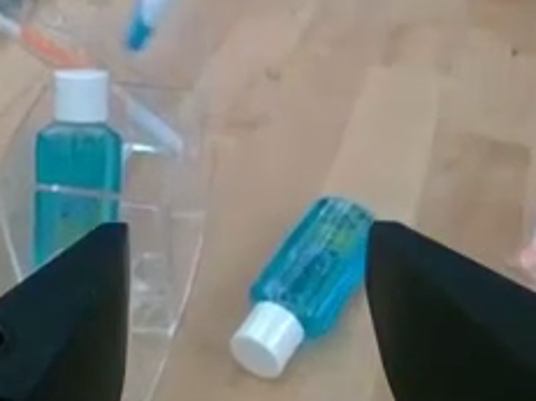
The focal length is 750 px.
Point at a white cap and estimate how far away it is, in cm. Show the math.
Pixel: (270, 337)
Opposite edges: (247, 369), (287, 310)
Apparent size = √((287 − 247)² + (369 − 310)²) = 71 px
Real size ≈ 2.8 cm
Distance from the camera = focal length × real size ÷ apparent size = 750 × 2.8 ÷ 71 = 29.6 cm
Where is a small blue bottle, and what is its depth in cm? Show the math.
Pixel: (312, 279)
Opposite edges: (270, 264), (338, 312)
Apparent size = √((338 − 270)² + (312 − 264)²) = 83 px
Real size ≈ 3.3 cm
Distance from the camera = focal length × real size ÷ apparent size = 750 × 3.3 ÷ 83 = 29.8 cm
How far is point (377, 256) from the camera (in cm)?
10.2
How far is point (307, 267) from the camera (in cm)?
31.0
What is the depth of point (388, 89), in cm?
44.1
